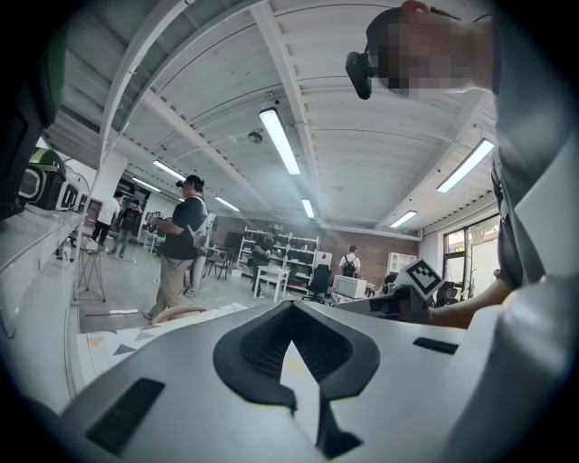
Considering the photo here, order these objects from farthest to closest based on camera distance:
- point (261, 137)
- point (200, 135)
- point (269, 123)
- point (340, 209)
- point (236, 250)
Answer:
1. point (236, 250)
2. point (340, 209)
3. point (200, 135)
4. point (261, 137)
5. point (269, 123)

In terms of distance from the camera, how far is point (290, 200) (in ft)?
14.38

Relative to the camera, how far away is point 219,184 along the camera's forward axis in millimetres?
3958

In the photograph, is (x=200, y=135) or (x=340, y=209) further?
(x=340, y=209)

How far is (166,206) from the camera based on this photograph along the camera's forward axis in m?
3.88

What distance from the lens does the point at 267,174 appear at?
3.12 meters

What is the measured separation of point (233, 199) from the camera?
483.0cm

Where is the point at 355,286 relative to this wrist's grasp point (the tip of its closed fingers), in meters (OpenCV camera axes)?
(0.926, 0.697, 1.599)

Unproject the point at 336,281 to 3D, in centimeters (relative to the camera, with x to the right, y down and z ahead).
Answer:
(75.6, 79.1, 204.3)

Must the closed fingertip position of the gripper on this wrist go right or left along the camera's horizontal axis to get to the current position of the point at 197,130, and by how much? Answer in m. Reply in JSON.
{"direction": "left", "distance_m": 1.669}

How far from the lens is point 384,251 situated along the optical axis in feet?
13.48

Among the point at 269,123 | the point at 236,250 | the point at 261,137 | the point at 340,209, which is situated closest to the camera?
the point at 269,123

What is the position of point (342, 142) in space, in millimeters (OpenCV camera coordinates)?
(820, -1383, 1781)

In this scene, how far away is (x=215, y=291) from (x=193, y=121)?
3.41 m

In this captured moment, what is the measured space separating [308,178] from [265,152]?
1.13 m

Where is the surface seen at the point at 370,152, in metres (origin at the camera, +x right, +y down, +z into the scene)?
(1.304, -1.285, 1.798)

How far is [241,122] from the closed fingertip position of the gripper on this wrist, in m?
2.49

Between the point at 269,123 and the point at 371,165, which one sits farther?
the point at 371,165

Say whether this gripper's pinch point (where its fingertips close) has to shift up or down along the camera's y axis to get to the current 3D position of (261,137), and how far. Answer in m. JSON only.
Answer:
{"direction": "up", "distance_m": 1.317}

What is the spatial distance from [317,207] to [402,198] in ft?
7.83

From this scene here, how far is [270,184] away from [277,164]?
36.48 inches

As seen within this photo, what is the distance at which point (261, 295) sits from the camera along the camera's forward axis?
129.35 inches

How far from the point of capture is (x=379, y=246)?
13.755 feet

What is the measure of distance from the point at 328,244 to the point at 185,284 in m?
4.28

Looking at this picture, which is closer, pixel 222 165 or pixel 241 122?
pixel 241 122

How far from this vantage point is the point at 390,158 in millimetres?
1767

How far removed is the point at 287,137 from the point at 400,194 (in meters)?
2.83
